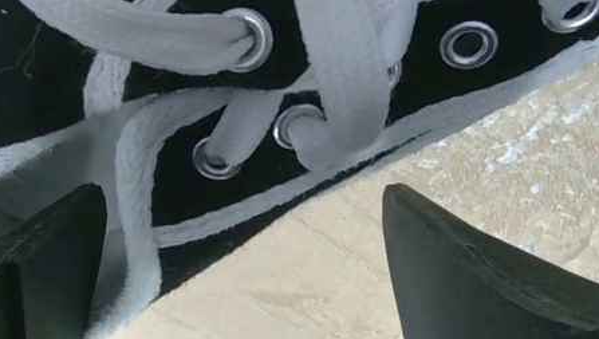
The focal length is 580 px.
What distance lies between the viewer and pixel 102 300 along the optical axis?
0.438 feet

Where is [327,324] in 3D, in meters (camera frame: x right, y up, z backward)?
(0.012, -0.073, -0.280)

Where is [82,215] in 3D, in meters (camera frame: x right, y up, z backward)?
(-0.048, -0.010, -0.126)

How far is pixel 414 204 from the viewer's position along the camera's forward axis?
5.12 inches

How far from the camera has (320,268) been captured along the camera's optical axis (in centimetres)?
24.4

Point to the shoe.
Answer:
(19, 75)

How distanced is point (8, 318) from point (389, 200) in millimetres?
94

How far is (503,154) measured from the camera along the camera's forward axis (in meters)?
0.183

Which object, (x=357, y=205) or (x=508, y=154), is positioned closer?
(x=508, y=154)

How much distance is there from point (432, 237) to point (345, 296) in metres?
0.150

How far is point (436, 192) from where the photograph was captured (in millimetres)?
200

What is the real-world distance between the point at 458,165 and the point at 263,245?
87 mm

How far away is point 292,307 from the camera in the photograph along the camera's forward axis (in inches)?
10.72

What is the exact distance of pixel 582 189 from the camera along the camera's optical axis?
0.624ft

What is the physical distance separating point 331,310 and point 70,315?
6.51 inches

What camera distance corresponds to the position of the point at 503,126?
0.174 m
